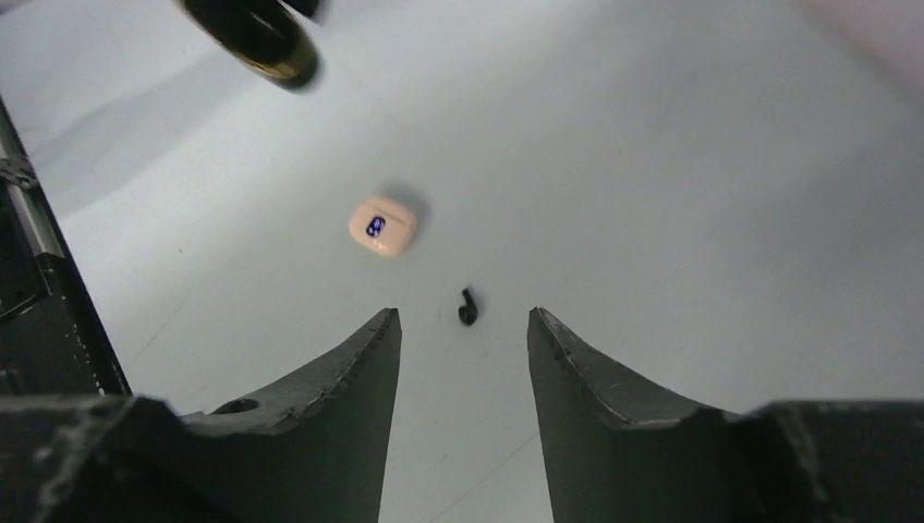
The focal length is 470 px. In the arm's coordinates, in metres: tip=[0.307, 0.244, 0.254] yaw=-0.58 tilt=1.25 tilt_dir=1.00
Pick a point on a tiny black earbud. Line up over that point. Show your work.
Tiny black earbud: pixel (466, 311)
Where the gripper would land: (473, 392)
Error right in the picture ≈ -0.005 m
Error up in the picture ≈ 0.062 m
Picture right, in the arm's axes = (cos(yaw), sin(yaw)) = (cos(-0.58), sin(-0.58)) = (0.836, -0.548)
Picture up, in the arm's axes = (-sin(yaw), cos(yaw)) = (0.548, 0.836)
Move = error right × picture right + error up × picture up = -0.005 × (0.836, -0.548) + 0.062 × (0.548, 0.836) = (0.030, 0.055) m
Target = tip + move = (0.307, 0.244) + (0.030, 0.055) = (0.337, 0.299) m
Length of the move = √(0.030² + 0.055²) = 0.063 m
Lined up already (within 0.02 m)? 0.063 ≥ 0.02, so no
